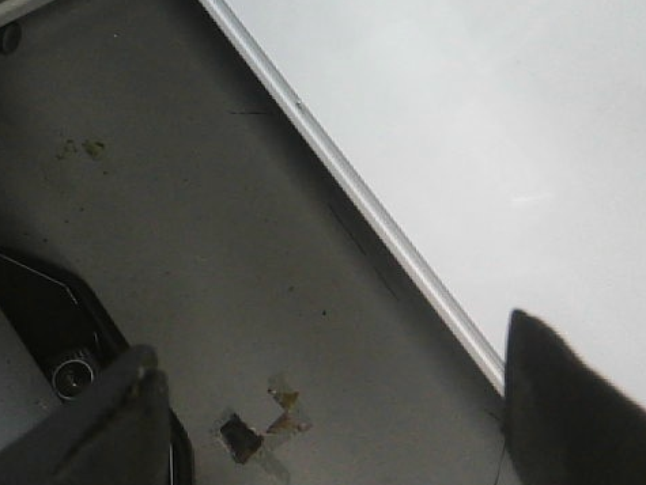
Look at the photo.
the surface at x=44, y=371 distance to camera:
83.7 cm
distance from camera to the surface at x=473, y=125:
38.0 cm
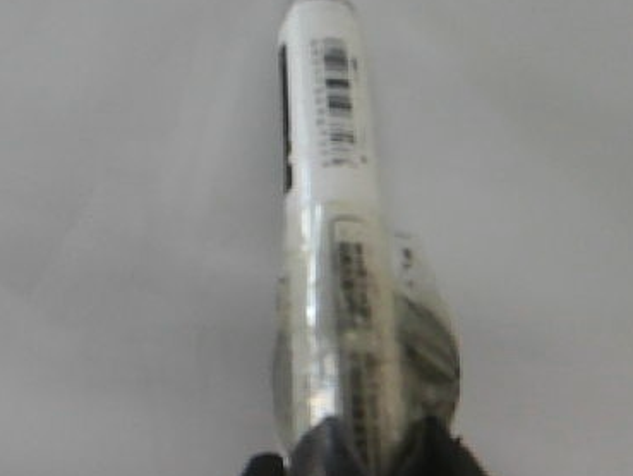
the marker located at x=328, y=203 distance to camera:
14.8 cm
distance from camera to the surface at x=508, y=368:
19.9 cm
